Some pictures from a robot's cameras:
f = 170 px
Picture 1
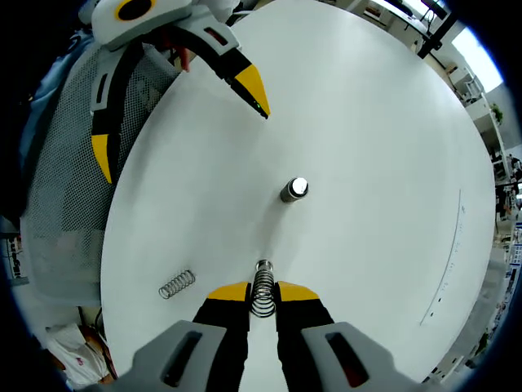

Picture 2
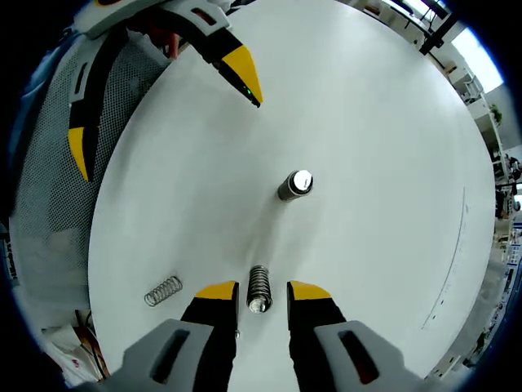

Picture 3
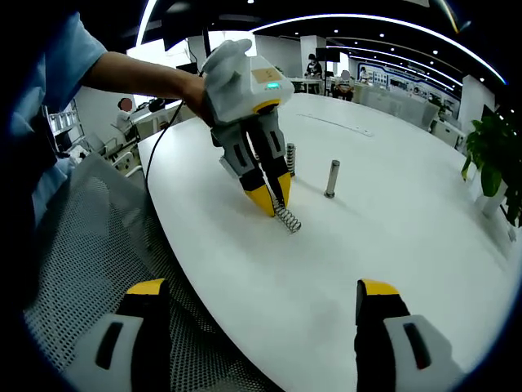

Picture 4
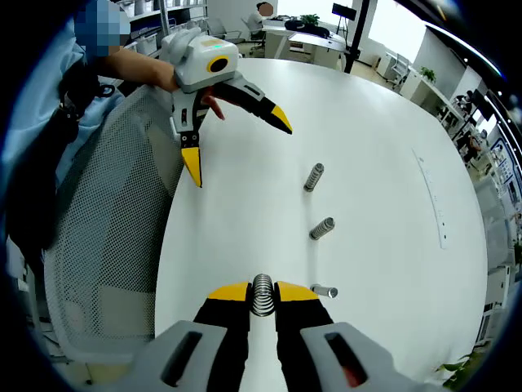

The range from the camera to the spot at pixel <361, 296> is 19.9 cm.
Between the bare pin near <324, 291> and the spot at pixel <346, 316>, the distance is 8.4 cm.
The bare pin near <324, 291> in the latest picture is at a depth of 16.7 cm.
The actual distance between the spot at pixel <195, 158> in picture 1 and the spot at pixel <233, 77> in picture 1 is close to 9.8 cm.
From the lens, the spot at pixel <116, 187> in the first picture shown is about 17.2 cm away.
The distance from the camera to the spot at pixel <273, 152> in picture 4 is 29.8 cm.
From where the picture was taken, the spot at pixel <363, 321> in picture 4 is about 18.1 cm away.
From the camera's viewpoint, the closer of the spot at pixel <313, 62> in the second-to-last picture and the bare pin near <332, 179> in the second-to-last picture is the bare pin near <332, 179> in the second-to-last picture.
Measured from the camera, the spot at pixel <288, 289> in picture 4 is 9.4 cm away.
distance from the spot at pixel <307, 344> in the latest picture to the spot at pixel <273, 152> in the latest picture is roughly 28.9 cm
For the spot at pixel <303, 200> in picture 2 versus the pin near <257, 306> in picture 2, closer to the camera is the pin near <257, 306> in picture 2.
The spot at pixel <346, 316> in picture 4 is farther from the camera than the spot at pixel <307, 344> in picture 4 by 14.1 cm.
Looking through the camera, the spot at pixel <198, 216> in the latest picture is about 24.1 cm away.
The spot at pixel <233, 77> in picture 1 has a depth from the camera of 10.8 cm.
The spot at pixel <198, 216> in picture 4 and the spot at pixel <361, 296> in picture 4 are 27.4 cm apart.
